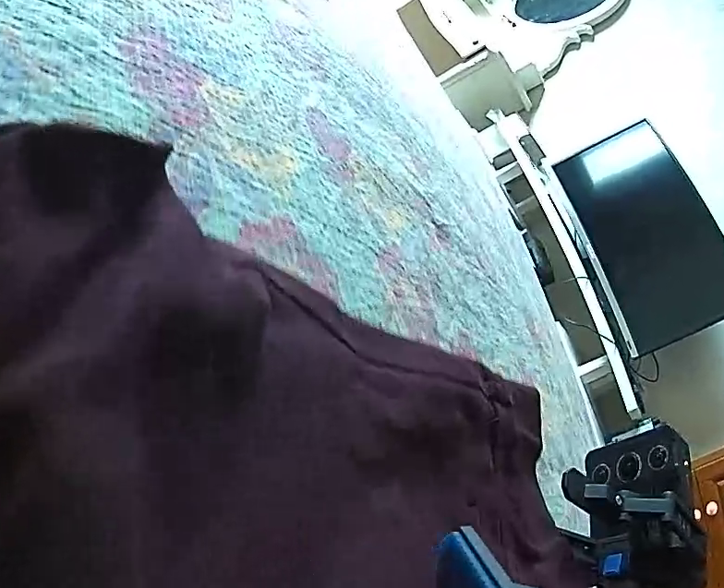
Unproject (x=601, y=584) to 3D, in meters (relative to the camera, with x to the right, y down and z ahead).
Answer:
(0.154, 0.164, 0.288)

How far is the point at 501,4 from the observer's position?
2225 millimetres

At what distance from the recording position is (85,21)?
0.17 meters

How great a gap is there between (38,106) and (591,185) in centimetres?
191.2

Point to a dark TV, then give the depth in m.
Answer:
(654, 235), 1.628 m

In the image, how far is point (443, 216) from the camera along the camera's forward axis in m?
0.48

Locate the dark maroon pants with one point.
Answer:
(164, 411)

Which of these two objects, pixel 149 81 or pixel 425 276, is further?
pixel 425 276

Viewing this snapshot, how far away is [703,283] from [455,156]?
3.914ft

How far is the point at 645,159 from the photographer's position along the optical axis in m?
1.72

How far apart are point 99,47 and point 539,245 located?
1820mm

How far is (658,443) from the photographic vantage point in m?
0.33

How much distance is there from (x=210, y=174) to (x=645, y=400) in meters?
1.81

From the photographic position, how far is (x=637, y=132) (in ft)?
5.75

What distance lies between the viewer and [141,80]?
0.18 m

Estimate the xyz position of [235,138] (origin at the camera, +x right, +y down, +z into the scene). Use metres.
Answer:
(-0.048, -0.063, 0.217)

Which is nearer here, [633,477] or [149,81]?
[149,81]

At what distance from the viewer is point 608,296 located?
1.64 meters

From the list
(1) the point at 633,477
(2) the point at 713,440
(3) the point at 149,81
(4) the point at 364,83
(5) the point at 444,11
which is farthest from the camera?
(5) the point at 444,11
